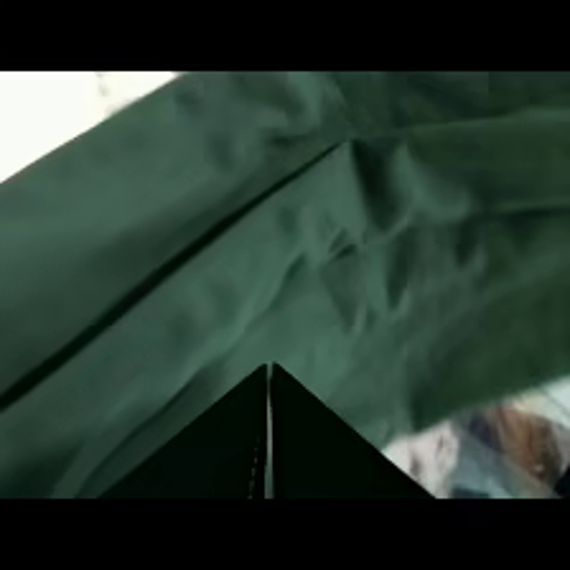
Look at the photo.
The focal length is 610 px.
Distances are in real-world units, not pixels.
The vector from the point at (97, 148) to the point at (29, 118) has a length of 0.023 m.
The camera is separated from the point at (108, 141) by 0.203 m.
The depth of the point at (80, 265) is 0.201 m.
